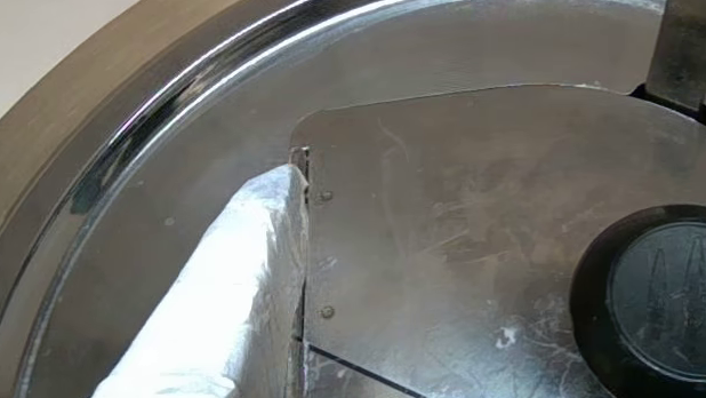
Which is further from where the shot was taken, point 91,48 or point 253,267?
point 91,48

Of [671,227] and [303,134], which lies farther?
[303,134]

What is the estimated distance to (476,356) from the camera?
0.146 metres

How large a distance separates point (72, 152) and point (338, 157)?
0.068m

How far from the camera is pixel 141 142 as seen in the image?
197 millimetres

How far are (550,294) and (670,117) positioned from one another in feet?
0.175

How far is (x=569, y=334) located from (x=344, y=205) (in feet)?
0.195

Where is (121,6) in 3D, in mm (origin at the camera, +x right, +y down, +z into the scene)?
(-66, -56, 230)

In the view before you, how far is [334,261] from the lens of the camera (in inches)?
6.52

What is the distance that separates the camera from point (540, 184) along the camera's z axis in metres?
0.163

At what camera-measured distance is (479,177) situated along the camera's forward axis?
0.549 feet

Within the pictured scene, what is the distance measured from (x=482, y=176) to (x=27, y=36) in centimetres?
14.5

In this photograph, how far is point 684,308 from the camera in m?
0.119

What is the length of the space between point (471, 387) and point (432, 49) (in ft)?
0.293

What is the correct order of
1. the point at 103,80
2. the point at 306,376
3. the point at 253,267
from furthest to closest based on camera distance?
the point at 103,80 > the point at 306,376 > the point at 253,267

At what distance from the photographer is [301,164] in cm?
18.1

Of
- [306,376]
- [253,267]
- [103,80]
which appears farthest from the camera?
[103,80]

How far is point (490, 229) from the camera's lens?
16.0 cm

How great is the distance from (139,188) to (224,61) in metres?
0.039

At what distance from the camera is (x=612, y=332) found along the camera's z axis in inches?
4.74

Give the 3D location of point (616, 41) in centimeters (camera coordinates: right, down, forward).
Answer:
(6.6, -4.0, 17.8)

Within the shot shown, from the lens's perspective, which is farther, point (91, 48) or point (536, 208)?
point (91, 48)

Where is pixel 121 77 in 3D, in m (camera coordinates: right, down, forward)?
(-0.060, -0.032, 0.207)
